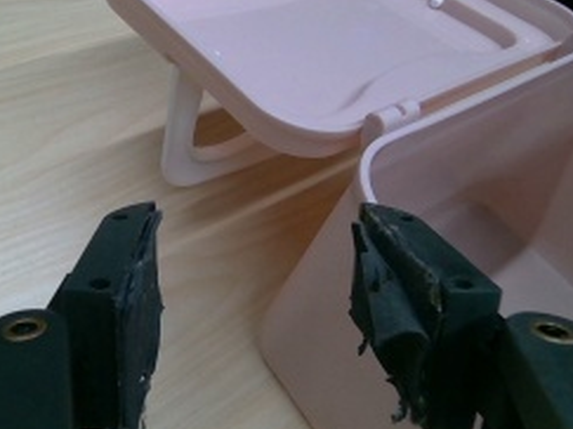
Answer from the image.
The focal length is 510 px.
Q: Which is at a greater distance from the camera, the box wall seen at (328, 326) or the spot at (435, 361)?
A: That would be the box wall seen at (328, 326).
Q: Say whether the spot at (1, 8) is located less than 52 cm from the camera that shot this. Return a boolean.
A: True
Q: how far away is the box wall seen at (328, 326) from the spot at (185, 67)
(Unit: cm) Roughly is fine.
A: Roughly 12 cm in a straight line.
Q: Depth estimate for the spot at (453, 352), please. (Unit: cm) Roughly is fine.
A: Close to 8 cm.
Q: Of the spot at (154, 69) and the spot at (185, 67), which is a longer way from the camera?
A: It would be the spot at (154, 69).
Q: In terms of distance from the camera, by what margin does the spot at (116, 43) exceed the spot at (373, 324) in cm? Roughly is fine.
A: About 26 cm.
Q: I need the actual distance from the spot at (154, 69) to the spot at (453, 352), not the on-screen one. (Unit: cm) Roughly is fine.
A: They're about 31 cm apart.
